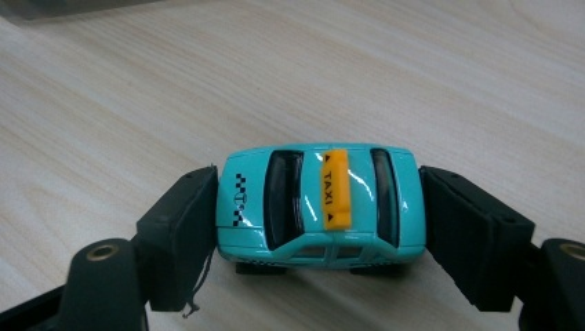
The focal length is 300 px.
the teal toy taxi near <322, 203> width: 0.033 metres
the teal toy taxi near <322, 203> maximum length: 0.057 metres
